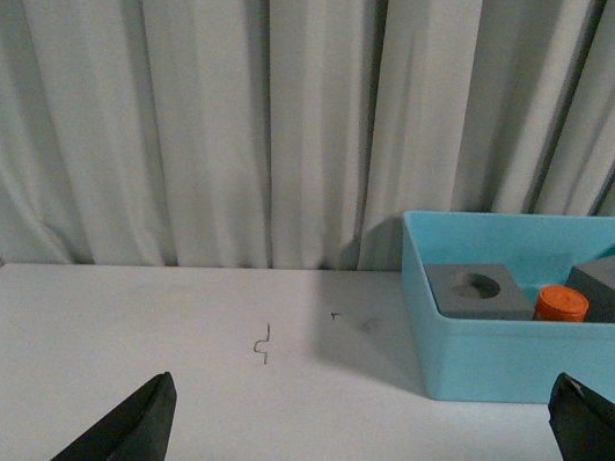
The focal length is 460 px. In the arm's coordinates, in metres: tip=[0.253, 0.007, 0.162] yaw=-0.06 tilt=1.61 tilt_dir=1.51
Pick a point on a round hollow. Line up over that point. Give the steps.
Round hollow: pixel (471, 285)
Where the gripper would land: below the picture
Gap right in the picture ≈ 0.173 m
Gap up in the picture ≈ 0.356 m
Picture right, in the arm's axes = (cos(yaw), sin(yaw)) = (cos(-0.06), sin(-0.06)) = (0.998, -0.060)
Picture up, in the arm's axes = (-sin(yaw), cos(yaw)) = (0.060, 0.998)
Move = gap right * picture right + gap up * picture up = 0.173 * (0.998, -0.060) + 0.356 * (0.060, 0.998) = (0.194, 0.345) m
New position = tip + move = (0.253, 0.007) + (0.194, 0.345) = (0.447, 0.352) m
Length of the move = sqrt(0.194^2 + 0.345^2) = 0.396 m
Lined up already (within 0.02 m)? 0.396 >= 0.02, so no
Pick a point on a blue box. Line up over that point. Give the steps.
Blue box: pixel (475, 360)
Where the gripper would land: below the picture
Gap right in the picture ≈ 0.145 m
Gap up in the picture ≈ 0.248 m
Picture right, in the arm's axes = (cos(yaw), sin(yaw)) = (cos(-0.06), sin(-0.06)) = (0.998, -0.060)
Picture up, in the arm's axes = (-sin(yaw), cos(yaw)) = (0.060, 0.998)
Move = gap right * picture right + gap up * picture up = 0.145 * (0.998, -0.060) + 0.248 * (0.060, 0.998) = (0.160, 0.239) m
New position = tip + move = (0.253, 0.007) + (0.160, 0.239) = (0.413, 0.246) m
Length of the move = sqrt(0.160^2 + 0.239^2) = 0.288 m
Lined up already (within 0.02 m)? 0.288 >= 0.02, so no
